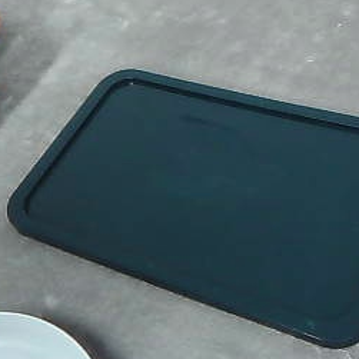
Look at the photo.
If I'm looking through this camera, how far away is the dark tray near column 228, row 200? About 432 mm
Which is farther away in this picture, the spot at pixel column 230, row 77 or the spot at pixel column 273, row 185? The spot at pixel column 230, row 77
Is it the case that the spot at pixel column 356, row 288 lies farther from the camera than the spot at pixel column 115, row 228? No
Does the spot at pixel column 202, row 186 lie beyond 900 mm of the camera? No
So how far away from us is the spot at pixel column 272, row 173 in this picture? About 437 mm
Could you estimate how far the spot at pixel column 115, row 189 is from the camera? About 463 mm
